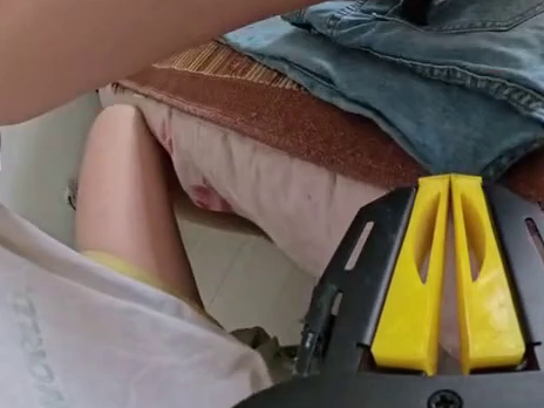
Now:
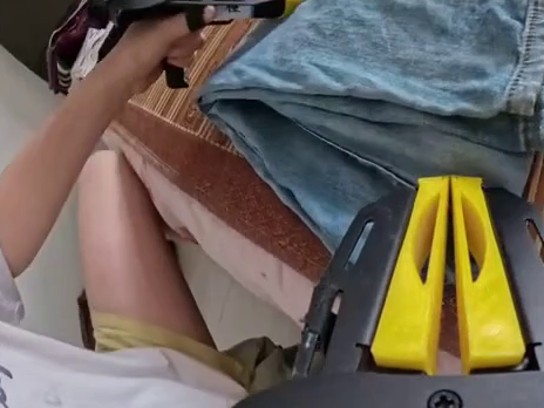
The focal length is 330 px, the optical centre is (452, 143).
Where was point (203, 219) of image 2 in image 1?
[239, 153]
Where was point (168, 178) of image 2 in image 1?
[201, 119]
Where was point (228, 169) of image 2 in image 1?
[279, 100]
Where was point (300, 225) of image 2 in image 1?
[364, 136]
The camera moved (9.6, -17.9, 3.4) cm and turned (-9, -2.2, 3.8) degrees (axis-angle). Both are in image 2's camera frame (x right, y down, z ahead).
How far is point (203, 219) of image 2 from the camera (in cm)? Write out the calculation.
Same point in image 1: (239, 153)
Lens distortion: too large to triangulate
Estimated depth: about 49.2 cm
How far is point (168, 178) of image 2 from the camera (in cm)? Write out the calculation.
Same point in image 1: (201, 119)
Lens distortion: too large to triangulate
Estimated depth: about 54.0 cm
